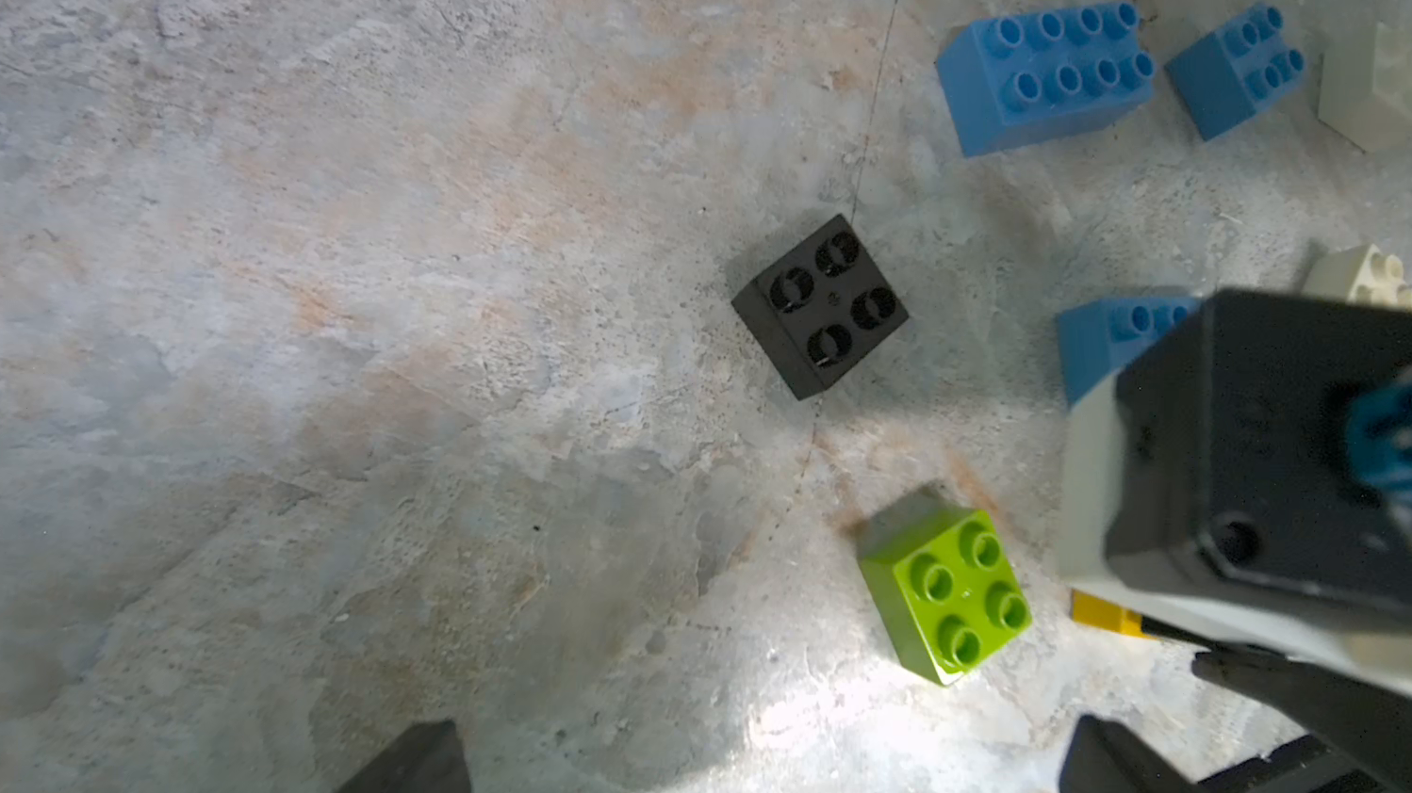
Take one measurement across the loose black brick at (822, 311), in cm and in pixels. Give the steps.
Actual size ≈ 3.1 cm
Opposite edges: (780, 257), (861, 362)
Apparent size = √((861 − 780)² + (362 − 257)²) = 133 px
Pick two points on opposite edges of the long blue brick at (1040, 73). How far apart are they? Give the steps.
Actual size ≈ 6.5 cm
Opposite edges: (944, 95), (1146, 51)
Apparent size = √((1146 − 944)² + (95 − 51)²) = 207 px
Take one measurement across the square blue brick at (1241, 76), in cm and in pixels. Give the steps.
Actual size ≈ 3.1 cm
Opposite edges: (1214, 30), (1262, 111)
Apparent size = √((1262 − 1214)² + (111 − 30)²) = 94 px
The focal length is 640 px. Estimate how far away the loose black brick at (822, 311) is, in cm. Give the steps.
Distance from the camera = focal length × actual size ÷ apparent size = 640 × 3.1 ÷ 133 = 14.9 cm
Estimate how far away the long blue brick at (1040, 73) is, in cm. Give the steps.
Distance from the camera = focal length × actual size ÷ apparent size = 640 × 6.5 ÷ 207 = 20.1 cm
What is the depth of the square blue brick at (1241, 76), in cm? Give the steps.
Distance from the camera = focal length × actual size ÷ apparent size = 640 × 3.1 ÷ 94 = 21.1 cm
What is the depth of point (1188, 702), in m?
0.203
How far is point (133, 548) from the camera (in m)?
0.127
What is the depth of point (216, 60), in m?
0.143
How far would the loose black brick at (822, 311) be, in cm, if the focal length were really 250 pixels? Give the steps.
Distance from the camera = focal length × actual size ÷ apparent size = 250 × 3.1 ÷ 133 = 5.8 cm
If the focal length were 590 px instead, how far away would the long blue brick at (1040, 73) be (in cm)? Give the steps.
Distance from the camera = focal length × actual size ÷ apparent size = 590 × 6.5 ÷ 207 = 18.5 cm
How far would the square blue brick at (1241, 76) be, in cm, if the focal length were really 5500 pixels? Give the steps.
Distance from the camera = focal length × actual size ÷ apparent size = 5500 × 3.1 ÷ 94 = 181.4 cm
